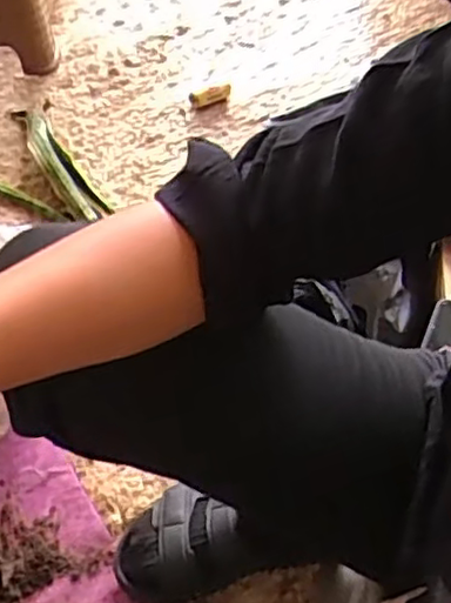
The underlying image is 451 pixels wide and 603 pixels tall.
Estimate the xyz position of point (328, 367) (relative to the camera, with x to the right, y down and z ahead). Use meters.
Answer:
(0.068, 0.044, 0.494)

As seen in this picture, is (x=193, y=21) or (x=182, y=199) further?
(x=193, y=21)

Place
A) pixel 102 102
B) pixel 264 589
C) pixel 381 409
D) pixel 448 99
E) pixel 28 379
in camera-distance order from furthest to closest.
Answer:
pixel 102 102 → pixel 264 589 → pixel 381 409 → pixel 28 379 → pixel 448 99

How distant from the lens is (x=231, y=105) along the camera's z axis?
1002 millimetres

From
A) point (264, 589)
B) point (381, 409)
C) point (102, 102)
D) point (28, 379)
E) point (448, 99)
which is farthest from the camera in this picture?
point (102, 102)

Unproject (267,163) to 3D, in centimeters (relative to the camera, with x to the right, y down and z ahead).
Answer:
(2.0, -6.6, 36.7)

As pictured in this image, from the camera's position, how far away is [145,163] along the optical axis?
0.958 meters

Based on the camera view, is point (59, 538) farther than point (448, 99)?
Yes

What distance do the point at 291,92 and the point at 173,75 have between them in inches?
6.30

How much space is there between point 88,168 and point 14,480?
38.8cm

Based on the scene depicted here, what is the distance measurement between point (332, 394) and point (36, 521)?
40.6 centimetres

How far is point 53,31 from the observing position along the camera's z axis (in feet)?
3.433

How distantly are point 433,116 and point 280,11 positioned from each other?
858 millimetres

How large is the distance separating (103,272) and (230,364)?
5.55 inches

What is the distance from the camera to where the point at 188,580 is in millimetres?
662

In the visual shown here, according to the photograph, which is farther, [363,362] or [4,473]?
[4,473]

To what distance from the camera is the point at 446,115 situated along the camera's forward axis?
0.297 metres

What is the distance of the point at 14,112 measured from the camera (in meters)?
0.991

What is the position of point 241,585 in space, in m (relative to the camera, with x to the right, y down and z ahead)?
(0.016, 0.278, 0.724)

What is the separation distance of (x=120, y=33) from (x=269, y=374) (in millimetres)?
730

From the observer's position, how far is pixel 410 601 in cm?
48.4

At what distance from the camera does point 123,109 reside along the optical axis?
1001 millimetres

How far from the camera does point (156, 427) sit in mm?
467
